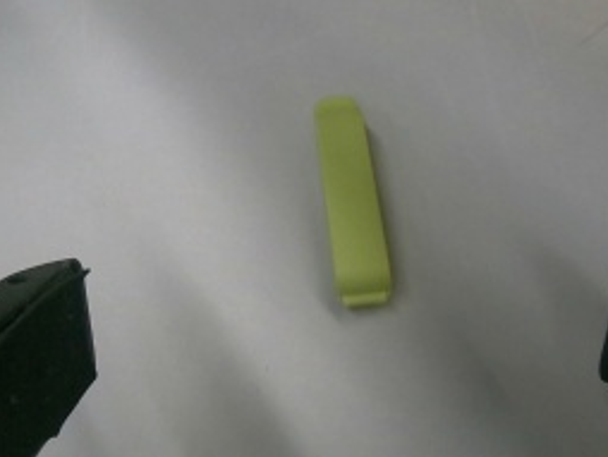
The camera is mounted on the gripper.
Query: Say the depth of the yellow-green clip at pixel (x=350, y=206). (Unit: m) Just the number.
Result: 0.130
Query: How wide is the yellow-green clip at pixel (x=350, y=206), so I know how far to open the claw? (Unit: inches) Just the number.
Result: 0.5
